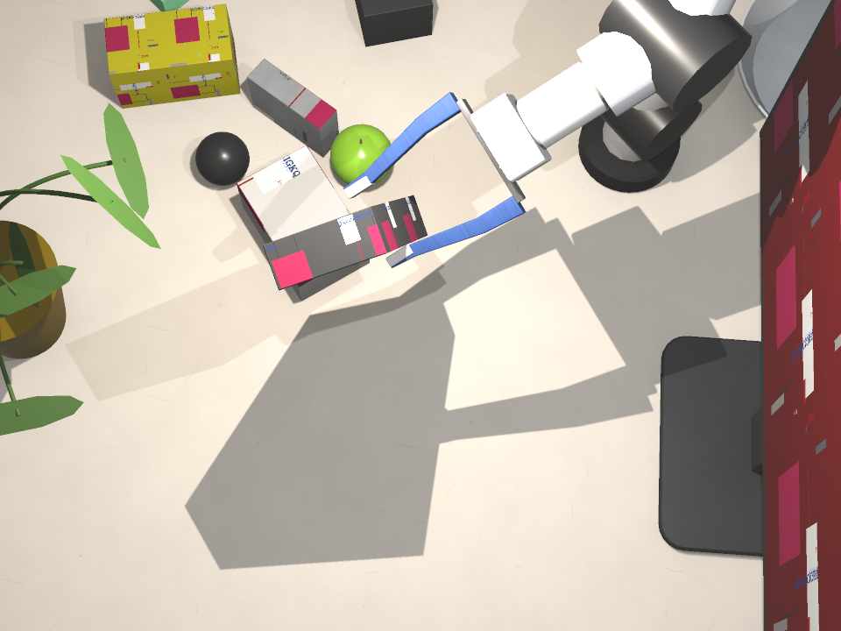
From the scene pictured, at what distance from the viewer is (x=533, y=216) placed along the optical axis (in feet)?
4.82

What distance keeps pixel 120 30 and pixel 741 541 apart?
82.1 centimetres

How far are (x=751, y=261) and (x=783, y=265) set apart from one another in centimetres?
19.3

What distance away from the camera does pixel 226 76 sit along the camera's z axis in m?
1.47

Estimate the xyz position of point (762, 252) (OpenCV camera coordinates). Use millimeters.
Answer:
(335, -61, 1352)

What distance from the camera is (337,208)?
4.596 ft

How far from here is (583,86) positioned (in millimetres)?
1073

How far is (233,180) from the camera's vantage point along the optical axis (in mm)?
1446

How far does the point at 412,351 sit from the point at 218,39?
38.5 centimetres

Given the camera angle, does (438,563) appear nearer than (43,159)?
Yes

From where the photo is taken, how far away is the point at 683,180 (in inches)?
58.46

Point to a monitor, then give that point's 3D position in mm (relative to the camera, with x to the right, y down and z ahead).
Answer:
[796, 374], at (324, 51, 1191)

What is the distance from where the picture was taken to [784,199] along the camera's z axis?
127.8 centimetres

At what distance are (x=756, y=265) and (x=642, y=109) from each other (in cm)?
22.6

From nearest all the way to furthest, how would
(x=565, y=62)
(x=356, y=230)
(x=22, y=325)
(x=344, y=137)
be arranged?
(x=356, y=230)
(x=22, y=325)
(x=344, y=137)
(x=565, y=62)

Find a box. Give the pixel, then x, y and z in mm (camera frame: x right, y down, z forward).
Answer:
[344, 241], at (-58, -57, 1062)

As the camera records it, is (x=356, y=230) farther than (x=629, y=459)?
No

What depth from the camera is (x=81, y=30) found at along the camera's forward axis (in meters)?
1.54

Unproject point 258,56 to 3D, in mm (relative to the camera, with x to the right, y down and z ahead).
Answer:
(-179, -286, 1528)
